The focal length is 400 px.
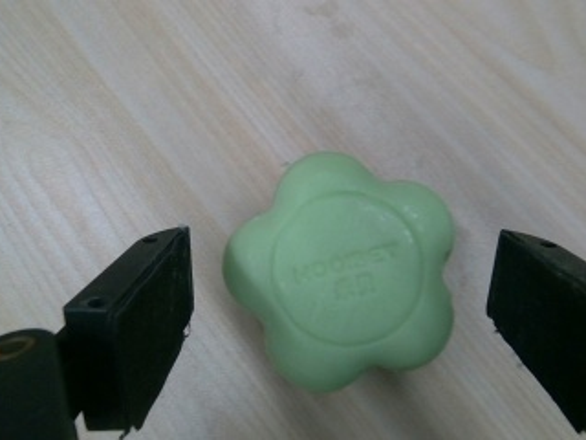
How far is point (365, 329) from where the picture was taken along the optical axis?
99mm

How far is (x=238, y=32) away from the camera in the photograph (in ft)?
0.48

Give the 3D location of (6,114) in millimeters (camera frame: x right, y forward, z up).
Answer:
(-103, 144, 38)

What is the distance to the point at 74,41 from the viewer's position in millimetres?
147

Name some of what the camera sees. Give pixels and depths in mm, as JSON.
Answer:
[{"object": "green flower-shaped soap", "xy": [339, 270], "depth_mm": 101}]

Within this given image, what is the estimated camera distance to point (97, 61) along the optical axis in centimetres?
14.6

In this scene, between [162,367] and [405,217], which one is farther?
[405,217]

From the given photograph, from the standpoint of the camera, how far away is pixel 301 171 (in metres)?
0.11

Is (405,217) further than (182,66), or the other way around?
(182,66)

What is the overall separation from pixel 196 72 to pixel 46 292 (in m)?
0.09

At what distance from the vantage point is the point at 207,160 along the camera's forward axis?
0.14m

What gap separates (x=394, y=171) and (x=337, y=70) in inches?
1.67

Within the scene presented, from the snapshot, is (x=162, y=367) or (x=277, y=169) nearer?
(x=162, y=367)

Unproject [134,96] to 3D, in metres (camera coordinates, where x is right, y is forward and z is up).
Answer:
(-0.057, 0.145, 0.045)

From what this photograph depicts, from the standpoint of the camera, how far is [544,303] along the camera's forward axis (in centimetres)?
7.6

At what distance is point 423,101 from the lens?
0.469 feet

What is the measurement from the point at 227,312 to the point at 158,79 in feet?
0.29

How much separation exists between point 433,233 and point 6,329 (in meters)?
0.14
